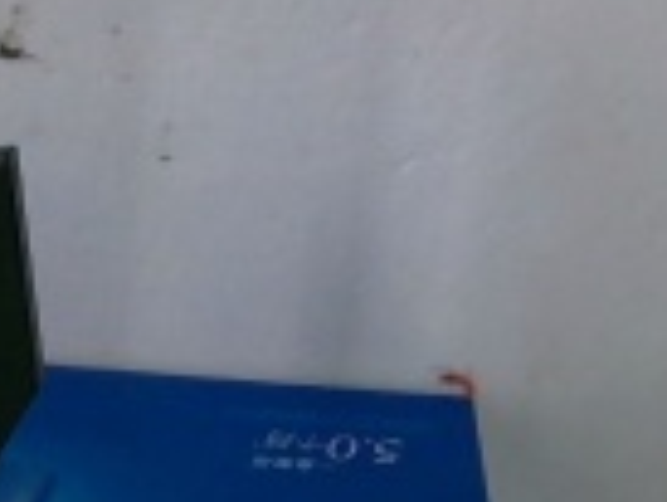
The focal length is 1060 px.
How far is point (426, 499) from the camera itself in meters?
0.227

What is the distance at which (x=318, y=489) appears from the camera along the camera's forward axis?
0.229m

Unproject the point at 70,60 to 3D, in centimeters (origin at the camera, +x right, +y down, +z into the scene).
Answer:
(-6.0, -4.4, 24.3)

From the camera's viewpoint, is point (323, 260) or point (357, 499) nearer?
point (357, 499)

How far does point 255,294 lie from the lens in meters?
0.263

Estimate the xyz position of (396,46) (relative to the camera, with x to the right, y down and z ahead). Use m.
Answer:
(0.015, -0.047, 0.239)

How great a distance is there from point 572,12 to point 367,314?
8.8 centimetres

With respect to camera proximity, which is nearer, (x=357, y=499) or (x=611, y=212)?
(x=357, y=499)

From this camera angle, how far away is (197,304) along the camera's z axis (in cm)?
26.4

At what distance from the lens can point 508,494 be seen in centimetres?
28.1

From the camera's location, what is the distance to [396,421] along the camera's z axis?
25.5 centimetres

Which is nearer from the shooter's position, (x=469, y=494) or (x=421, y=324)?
(x=469, y=494)

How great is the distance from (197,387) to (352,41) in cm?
9.3

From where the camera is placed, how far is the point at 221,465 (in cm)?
23.5

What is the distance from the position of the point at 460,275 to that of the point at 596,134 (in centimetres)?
4.8

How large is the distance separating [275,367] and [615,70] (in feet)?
0.364

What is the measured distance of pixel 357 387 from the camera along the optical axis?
271mm

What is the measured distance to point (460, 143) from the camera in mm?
247

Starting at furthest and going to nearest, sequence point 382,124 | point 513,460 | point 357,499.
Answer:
point 513,460 > point 382,124 > point 357,499

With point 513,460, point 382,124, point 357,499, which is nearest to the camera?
point 357,499

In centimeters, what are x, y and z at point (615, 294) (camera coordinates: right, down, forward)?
(7.0, 1.1, 26.0)

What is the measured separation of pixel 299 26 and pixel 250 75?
16 millimetres

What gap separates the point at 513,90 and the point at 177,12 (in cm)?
7.9
